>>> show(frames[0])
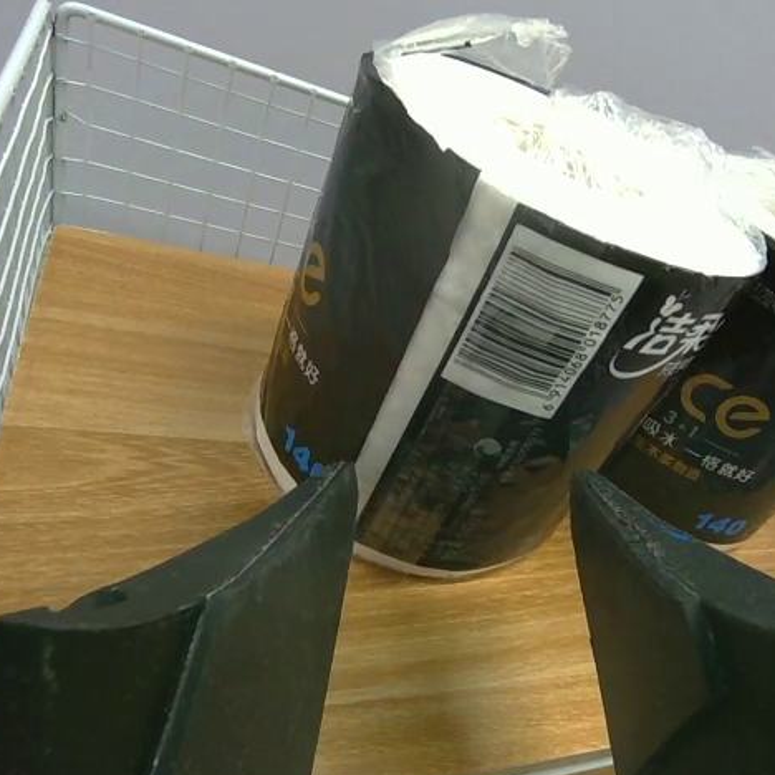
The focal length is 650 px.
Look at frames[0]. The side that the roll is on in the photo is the right.
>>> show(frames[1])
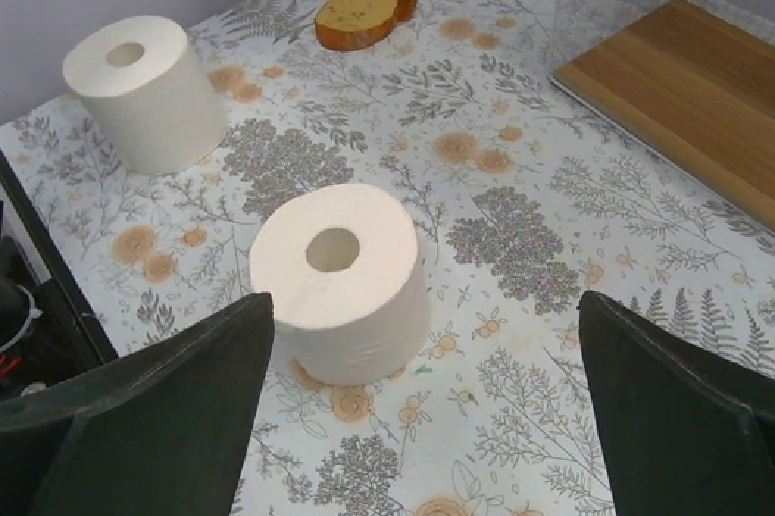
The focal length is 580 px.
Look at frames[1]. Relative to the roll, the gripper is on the right.
